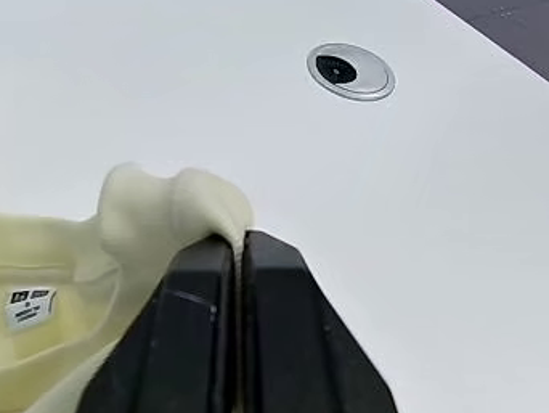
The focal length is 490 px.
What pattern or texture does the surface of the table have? Plain and smooth, with no pattern
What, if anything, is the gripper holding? A pale yellow piece of fabric
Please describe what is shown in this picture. A black gripper pinches a pale yellow piece of fabric with a small white tag above a white table that has a round grey fitting set into it.
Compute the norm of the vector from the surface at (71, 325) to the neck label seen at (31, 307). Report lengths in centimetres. Approximately 1.6 centimetres.
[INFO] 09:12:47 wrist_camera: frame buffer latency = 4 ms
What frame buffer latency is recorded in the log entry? 4 ms
